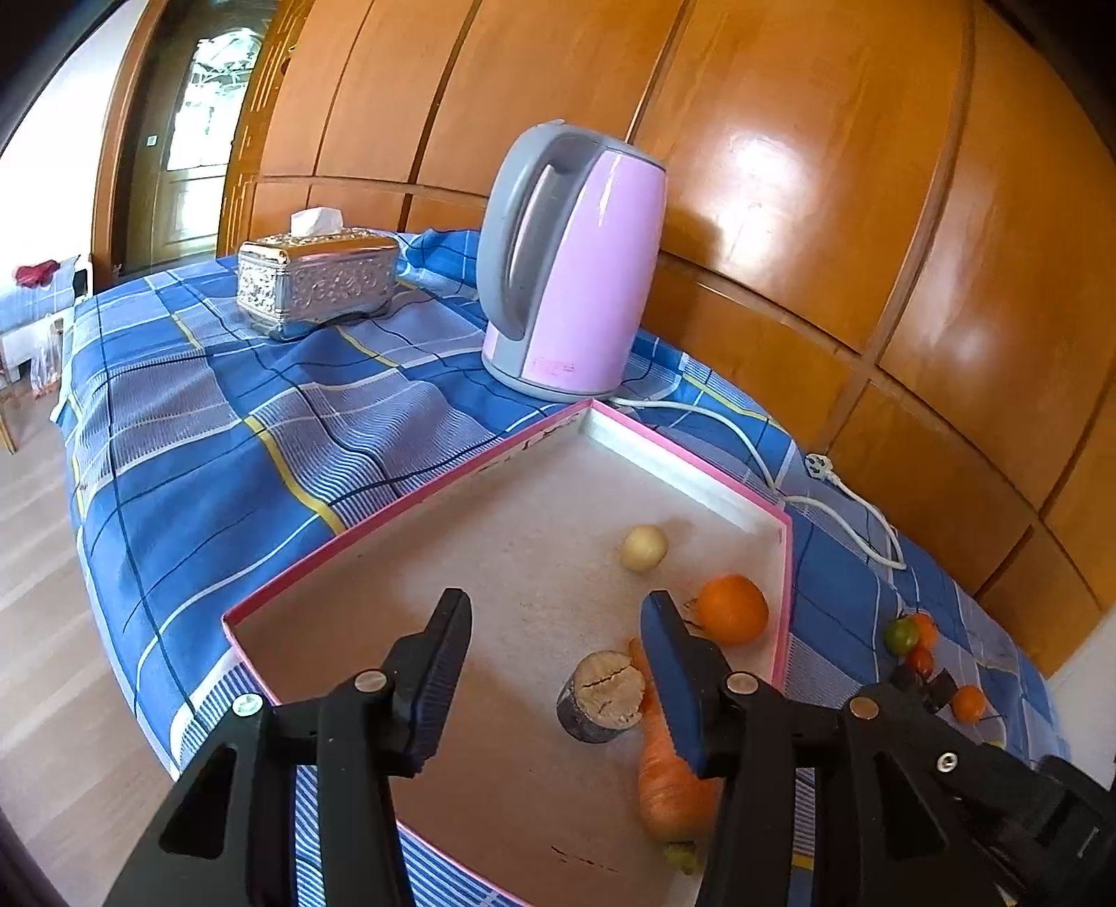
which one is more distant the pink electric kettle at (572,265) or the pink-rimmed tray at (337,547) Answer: The pink electric kettle.
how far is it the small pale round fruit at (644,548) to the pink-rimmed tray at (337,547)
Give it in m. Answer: 0.157 metres.
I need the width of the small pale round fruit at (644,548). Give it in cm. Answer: 2.5 centimetres.
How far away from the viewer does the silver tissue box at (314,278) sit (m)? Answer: 0.349 metres.
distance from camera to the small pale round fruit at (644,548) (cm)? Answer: 23.1 centimetres.
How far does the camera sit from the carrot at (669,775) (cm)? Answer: 12.5 centimetres.
